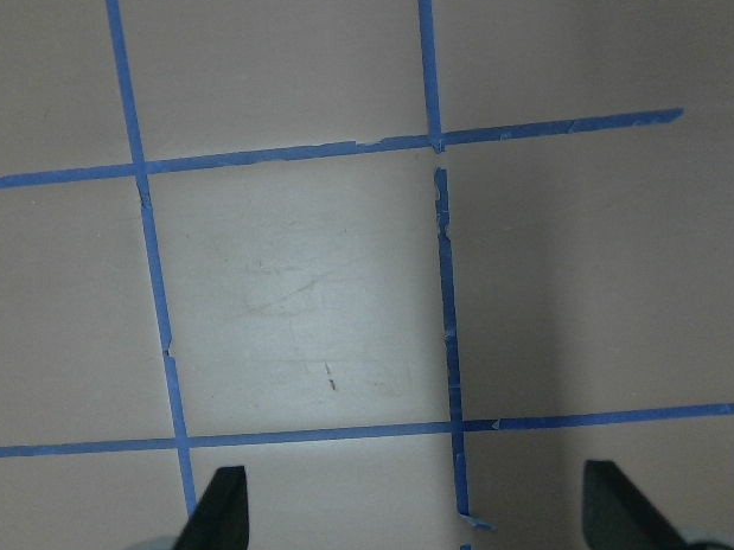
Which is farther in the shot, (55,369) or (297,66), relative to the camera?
(55,369)

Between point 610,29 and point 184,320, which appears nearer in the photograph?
point 610,29

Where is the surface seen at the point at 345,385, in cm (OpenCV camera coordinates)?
(-1.8, 9.5, 46.8)

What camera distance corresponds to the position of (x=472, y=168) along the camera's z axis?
431 mm

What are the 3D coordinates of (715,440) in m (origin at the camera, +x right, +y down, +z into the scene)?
(0.291, 0.138, 0.456)

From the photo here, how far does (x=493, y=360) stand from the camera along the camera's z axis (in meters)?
0.456

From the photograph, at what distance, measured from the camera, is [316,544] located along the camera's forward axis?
1.626ft

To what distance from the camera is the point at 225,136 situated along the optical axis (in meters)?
0.438

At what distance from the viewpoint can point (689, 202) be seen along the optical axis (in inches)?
16.73

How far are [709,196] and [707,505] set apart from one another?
10.36 inches

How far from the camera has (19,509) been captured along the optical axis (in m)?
0.509

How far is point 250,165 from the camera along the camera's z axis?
1.447ft

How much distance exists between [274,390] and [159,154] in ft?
0.712

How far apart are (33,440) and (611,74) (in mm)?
576

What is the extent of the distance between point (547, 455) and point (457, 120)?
0.289 metres

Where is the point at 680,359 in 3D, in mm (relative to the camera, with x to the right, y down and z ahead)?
(255, 69, 446)

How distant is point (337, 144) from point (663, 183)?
254 millimetres

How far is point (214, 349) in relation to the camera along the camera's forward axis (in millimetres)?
470

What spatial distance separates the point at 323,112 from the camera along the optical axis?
0.430m

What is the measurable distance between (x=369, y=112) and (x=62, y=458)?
409mm
